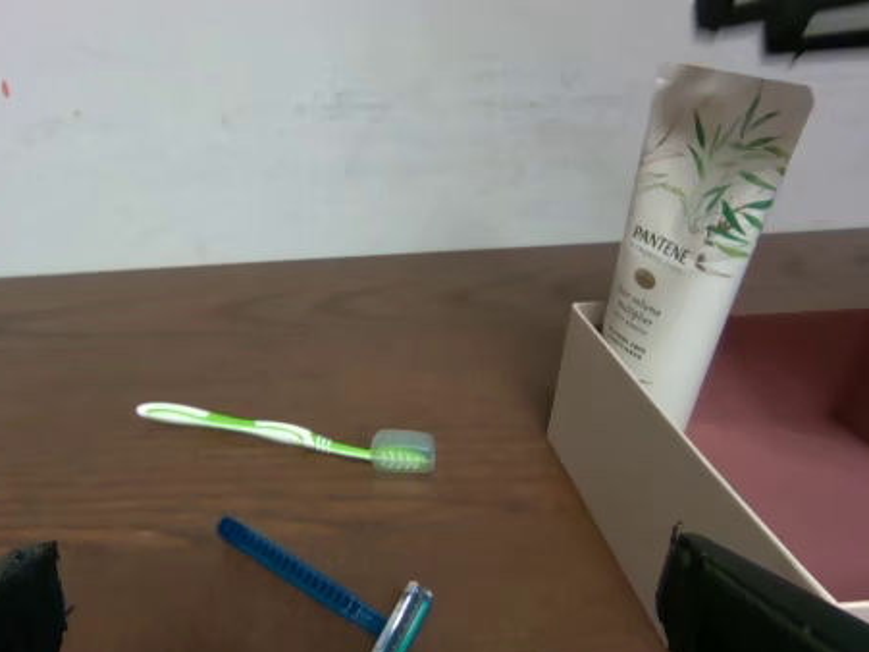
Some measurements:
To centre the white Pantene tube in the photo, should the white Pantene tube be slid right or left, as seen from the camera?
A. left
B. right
A
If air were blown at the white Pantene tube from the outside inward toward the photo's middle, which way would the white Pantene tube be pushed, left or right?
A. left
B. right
A
